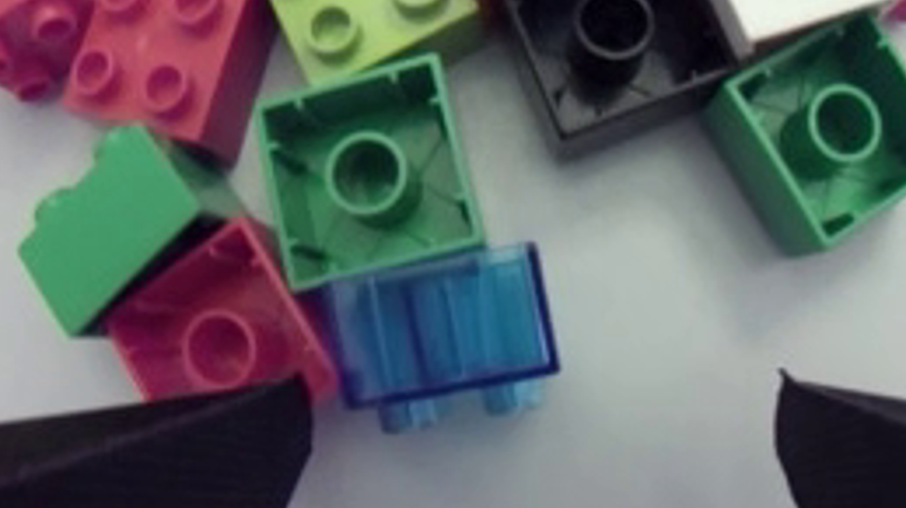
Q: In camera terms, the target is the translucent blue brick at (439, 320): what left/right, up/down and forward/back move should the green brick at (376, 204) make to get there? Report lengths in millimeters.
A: 11 mm right / 16 mm down / 9 mm back
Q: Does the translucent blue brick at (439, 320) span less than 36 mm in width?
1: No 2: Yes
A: 2
